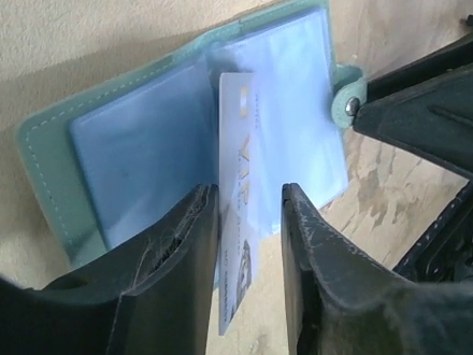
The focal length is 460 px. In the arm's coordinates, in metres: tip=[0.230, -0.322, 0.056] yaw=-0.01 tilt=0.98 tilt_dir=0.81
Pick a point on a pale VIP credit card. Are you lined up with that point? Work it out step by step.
Pale VIP credit card: pixel (239, 122)
Where the gripper would land, going straight down: (240, 191)
Offset right in the image ≈ 0.004 m
Offset up in the image ≈ 0.022 m
Image right, in the arm's axes = (cos(yaw), sin(yaw)) = (cos(-0.01), sin(-0.01)) = (1.000, -0.010)
Image up, in the arm's axes = (-sin(yaw), cos(yaw)) = (0.010, 1.000)
Move = offset right × image right + offset up × image up = 0.004 × (1.000, -0.010) + 0.022 × (0.010, 1.000) = (0.004, 0.022) m
Goal = tip + move = (0.230, -0.322) + (0.004, 0.022) = (0.234, -0.300) m
Distance to move = √(0.004² + 0.022²) = 0.022 m
Lined up (within 0.02 m)? 0.022 ≥ 0.02, so no
